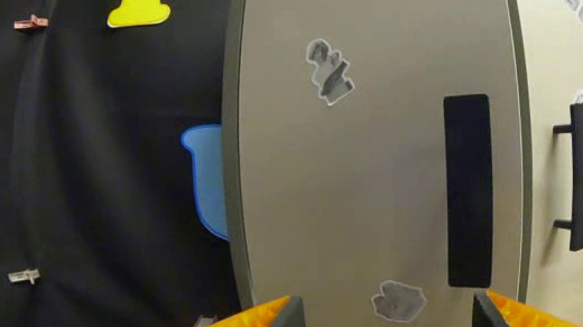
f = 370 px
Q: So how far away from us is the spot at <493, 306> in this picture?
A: The depth is 12.0 cm.
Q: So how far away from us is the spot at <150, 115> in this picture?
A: The depth is 81.6 cm.
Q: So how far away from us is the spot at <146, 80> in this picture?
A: The depth is 81.1 cm.
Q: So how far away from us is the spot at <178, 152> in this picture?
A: The depth is 82.7 cm.
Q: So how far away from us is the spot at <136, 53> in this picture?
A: The depth is 80.5 cm.
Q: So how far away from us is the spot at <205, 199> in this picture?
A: The depth is 83.9 cm.
